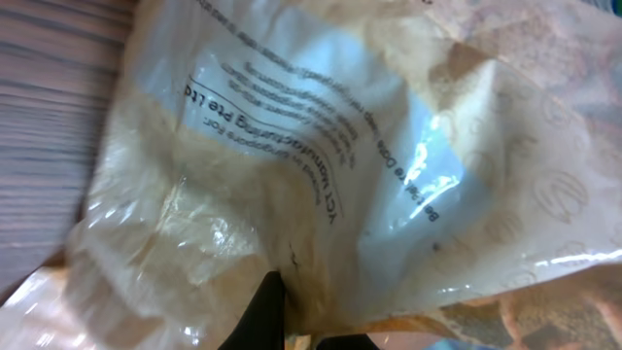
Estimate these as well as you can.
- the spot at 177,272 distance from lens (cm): 13.5
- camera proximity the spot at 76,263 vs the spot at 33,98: spot at 33,98
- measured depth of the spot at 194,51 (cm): 10.5
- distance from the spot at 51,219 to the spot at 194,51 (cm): 8.6
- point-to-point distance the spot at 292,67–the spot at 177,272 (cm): 9.7
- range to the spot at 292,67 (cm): 11.1
